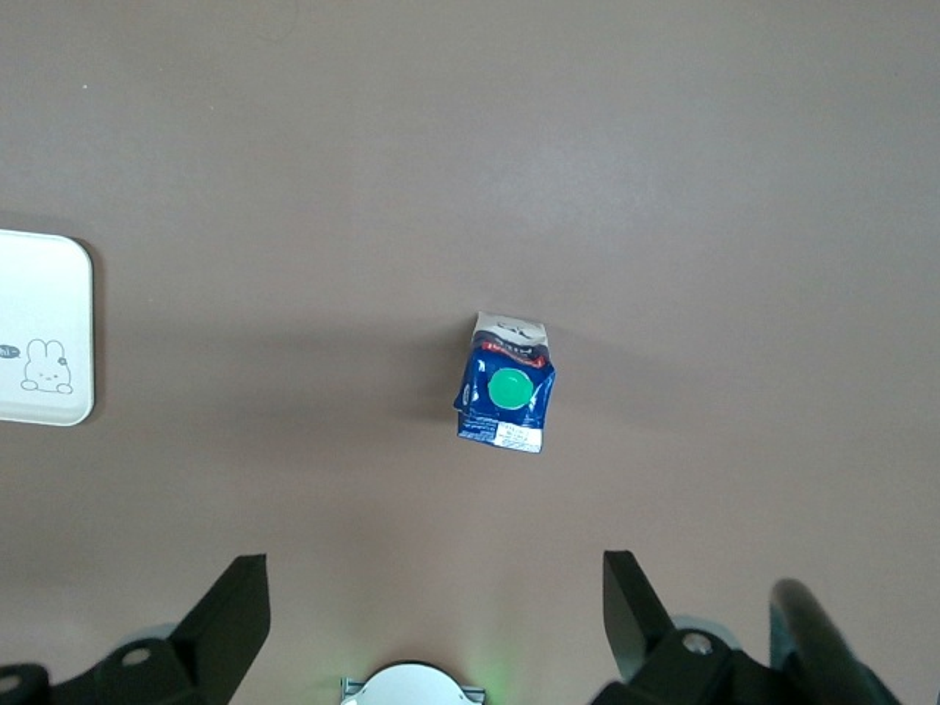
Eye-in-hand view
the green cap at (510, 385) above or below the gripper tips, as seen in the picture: above
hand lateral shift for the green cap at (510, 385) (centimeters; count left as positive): -4.2
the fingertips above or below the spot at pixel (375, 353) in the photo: below
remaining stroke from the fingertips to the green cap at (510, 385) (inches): 11.3
